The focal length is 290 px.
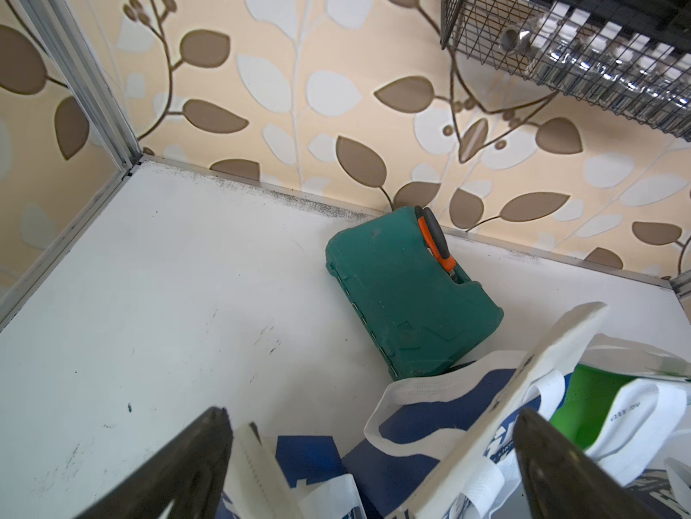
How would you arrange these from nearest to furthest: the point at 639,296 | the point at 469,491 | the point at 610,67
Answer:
the point at 469,491 → the point at 610,67 → the point at 639,296

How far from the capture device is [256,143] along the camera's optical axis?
528 millimetres

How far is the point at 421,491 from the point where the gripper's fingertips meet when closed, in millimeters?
84

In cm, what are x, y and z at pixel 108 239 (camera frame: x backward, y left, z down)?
(-47.2, 35.3, -2.9)

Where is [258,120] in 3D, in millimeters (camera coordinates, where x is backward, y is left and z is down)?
(-494, 141, -215)

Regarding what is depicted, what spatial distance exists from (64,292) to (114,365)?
0.128 m

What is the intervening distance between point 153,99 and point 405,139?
417 mm

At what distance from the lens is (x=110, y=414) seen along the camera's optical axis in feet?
1.171

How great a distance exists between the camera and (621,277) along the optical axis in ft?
1.873

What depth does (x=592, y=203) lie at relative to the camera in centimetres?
49.0

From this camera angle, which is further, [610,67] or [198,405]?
[198,405]

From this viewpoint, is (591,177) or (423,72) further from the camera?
(591,177)

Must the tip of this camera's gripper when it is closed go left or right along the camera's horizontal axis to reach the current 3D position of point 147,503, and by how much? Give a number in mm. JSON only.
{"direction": "left", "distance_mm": 51}

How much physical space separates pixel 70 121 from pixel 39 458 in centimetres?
43.8

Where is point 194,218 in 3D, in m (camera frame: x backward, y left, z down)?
(-0.510, 0.249, -0.064)

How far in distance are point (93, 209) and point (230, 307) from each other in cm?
30.3

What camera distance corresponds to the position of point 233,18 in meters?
0.389

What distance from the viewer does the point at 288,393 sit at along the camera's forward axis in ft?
1.261

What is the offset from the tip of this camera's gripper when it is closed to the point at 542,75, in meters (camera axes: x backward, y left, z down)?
(-0.130, -0.155, -0.194)

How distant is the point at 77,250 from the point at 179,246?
0.429ft

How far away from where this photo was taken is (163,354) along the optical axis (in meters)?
0.396

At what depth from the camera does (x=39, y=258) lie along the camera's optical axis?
19.15 inches

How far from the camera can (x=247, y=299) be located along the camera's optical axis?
447mm

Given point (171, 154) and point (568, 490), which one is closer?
point (568, 490)

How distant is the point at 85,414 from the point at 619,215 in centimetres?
85.2

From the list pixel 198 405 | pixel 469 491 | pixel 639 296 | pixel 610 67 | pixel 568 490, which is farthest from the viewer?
pixel 639 296

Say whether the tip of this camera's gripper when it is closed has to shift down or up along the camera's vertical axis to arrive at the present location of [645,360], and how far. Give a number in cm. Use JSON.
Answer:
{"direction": "down", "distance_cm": 2.9}
